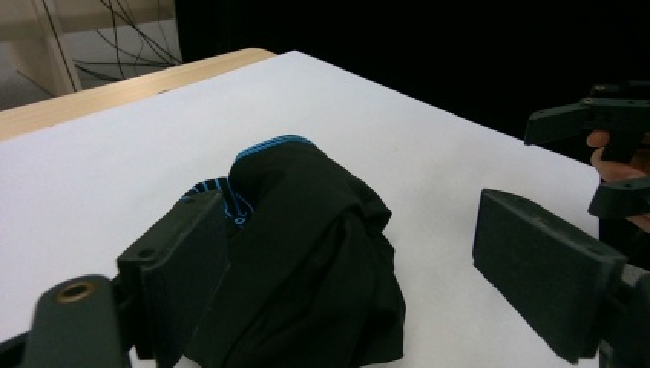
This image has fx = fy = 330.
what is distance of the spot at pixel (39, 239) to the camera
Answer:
Approx. 24.8 cm.
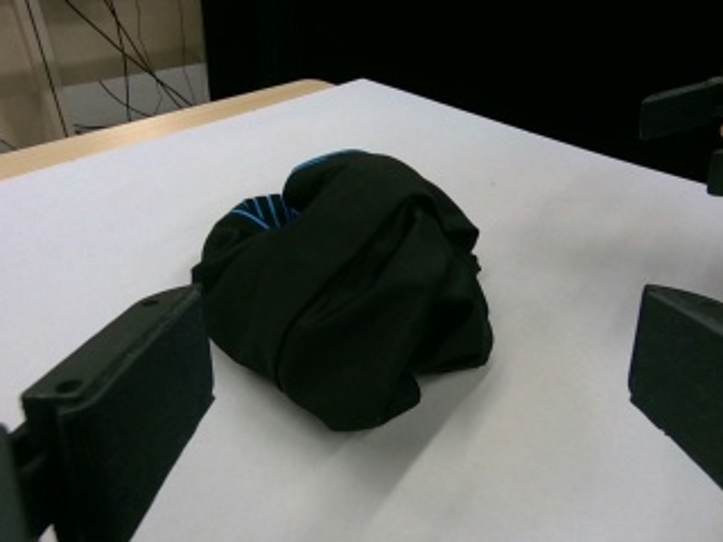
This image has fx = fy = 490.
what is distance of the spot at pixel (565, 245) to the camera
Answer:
Approx. 38.1 cm.
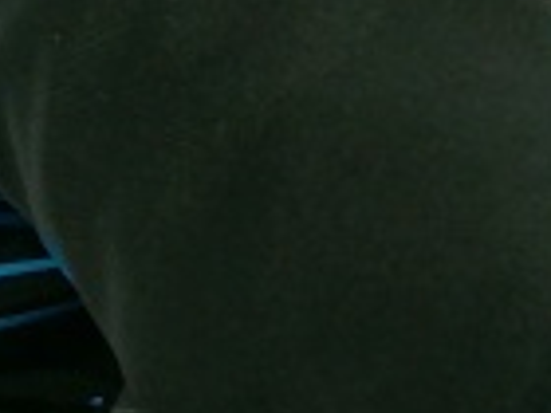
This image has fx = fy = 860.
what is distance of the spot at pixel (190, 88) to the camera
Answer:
Approx. 7.5 cm.
